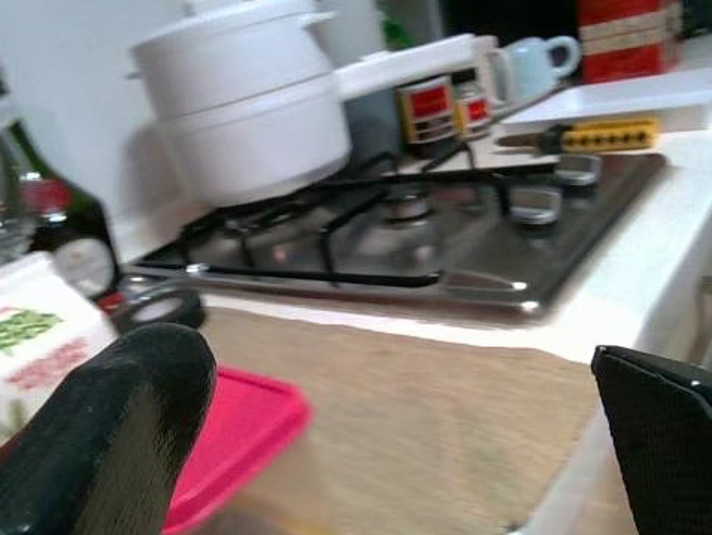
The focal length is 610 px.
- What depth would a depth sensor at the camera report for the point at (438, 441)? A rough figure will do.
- 27 cm.
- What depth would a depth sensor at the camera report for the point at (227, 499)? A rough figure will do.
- 16 cm.
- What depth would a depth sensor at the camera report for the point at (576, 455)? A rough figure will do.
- 25 cm.
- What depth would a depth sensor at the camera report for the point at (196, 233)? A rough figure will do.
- 65 cm.
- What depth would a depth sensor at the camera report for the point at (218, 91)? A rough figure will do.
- 55 cm.
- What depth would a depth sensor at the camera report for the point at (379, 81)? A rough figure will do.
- 67 cm.
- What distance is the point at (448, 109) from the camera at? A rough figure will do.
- 79 cm.
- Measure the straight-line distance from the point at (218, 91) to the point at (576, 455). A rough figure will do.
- 44 cm.
